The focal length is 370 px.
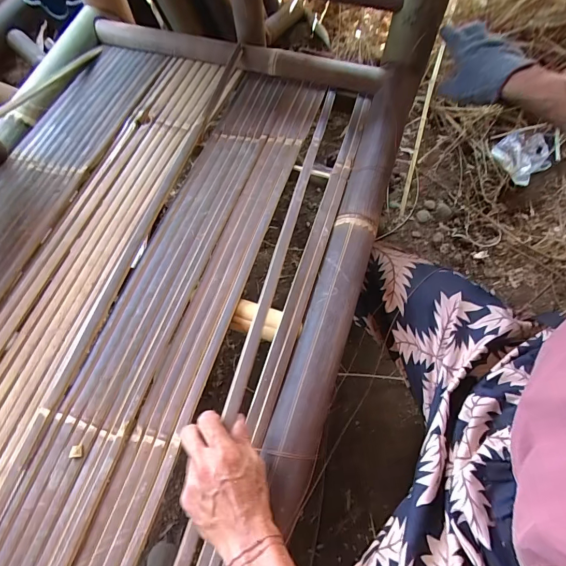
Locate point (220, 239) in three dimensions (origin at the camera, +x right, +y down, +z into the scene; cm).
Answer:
(-9.3, -6.4, 55.4)

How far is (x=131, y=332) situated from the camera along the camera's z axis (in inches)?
19.74

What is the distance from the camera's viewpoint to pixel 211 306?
524mm

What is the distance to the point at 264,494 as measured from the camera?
1.227 ft

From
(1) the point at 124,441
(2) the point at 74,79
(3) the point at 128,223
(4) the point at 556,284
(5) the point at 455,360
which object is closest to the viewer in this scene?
(1) the point at 124,441

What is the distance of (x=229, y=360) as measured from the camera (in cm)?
83.1

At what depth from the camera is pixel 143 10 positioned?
1.05 meters

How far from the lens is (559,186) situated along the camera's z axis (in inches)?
36.72

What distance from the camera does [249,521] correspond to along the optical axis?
34.9 centimetres

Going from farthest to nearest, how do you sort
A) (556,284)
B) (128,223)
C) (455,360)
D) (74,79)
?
(556,284) > (74,79) > (128,223) > (455,360)

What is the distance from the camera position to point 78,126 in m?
0.64

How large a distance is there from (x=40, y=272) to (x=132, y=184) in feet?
0.62

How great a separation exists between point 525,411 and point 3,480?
0.57 meters

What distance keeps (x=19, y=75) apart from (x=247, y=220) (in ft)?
3.41

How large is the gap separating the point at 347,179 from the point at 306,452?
402mm

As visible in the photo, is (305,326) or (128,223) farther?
(128,223)

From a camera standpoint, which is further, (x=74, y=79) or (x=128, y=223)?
(x=74, y=79)

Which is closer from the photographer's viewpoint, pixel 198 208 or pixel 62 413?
pixel 62 413

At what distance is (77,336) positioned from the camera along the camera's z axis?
49.4 cm

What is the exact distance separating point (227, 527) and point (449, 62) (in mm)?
1170

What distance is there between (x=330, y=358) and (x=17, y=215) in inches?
20.18

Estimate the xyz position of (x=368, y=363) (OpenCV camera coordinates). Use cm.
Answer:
(18.0, 16.9, 78.5)

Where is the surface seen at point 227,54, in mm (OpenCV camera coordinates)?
(-109, -447, 735)
